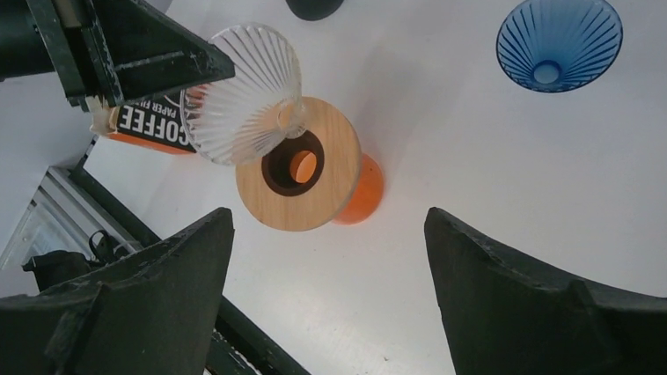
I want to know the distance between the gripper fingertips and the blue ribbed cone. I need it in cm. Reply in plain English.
Distance from the fingertips to the blue ribbed cone: 33.1 cm.
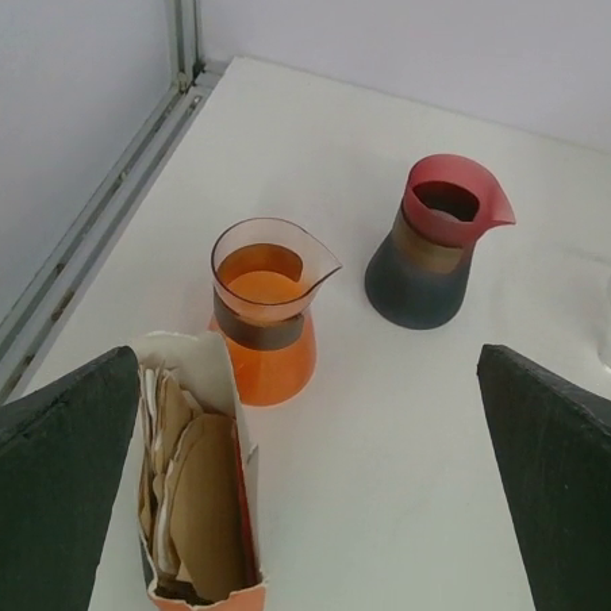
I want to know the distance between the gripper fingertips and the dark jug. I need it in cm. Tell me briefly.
Distance from the fingertips to the dark jug: 33.1 cm.
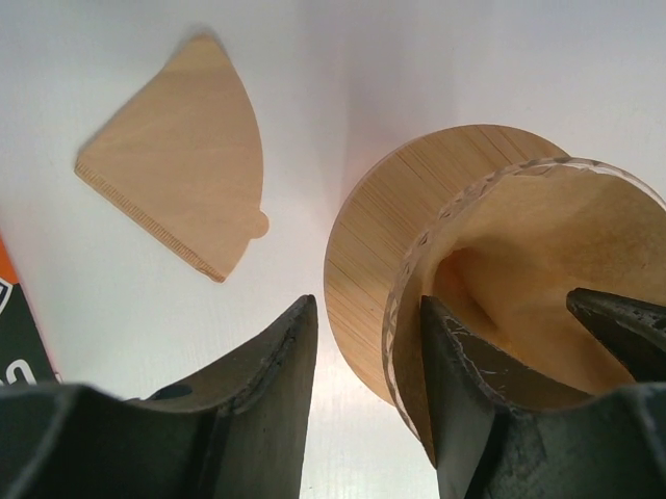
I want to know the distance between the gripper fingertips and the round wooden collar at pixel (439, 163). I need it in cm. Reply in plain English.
Distance from the fingertips to the round wooden collar at pixel (439, 163): 5.8 cm.
